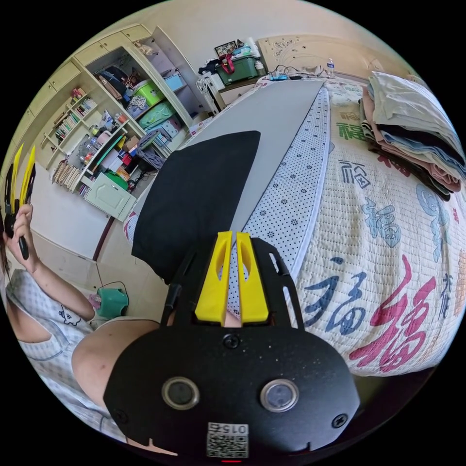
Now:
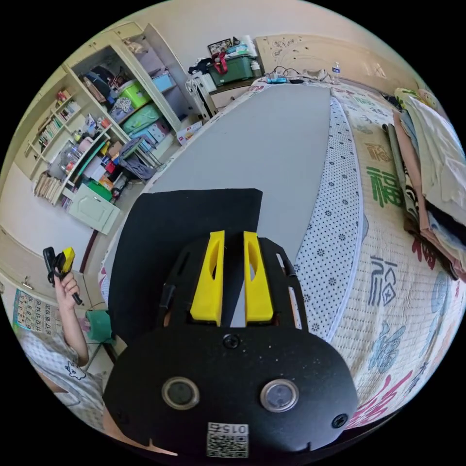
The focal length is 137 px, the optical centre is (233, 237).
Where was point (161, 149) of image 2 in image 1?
[175, 143]
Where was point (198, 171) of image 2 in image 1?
hidden
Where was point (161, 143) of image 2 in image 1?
[175, 138]
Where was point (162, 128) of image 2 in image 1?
[175, 125]
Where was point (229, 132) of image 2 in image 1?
[235, 117]
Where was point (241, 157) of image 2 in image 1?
[244, 129]
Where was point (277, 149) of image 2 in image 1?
[267, 122]
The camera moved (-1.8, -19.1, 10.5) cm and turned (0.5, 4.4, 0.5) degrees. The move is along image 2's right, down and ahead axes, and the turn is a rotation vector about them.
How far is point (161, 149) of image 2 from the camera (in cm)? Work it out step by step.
In image 1: (175, 143)
Lens distortion: too large to triangulate
Depth ≈ 181.4 cm
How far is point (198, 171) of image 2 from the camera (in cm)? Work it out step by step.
In image 1: hidden, so can't triangulate
Depth ≈ 34.4 cm
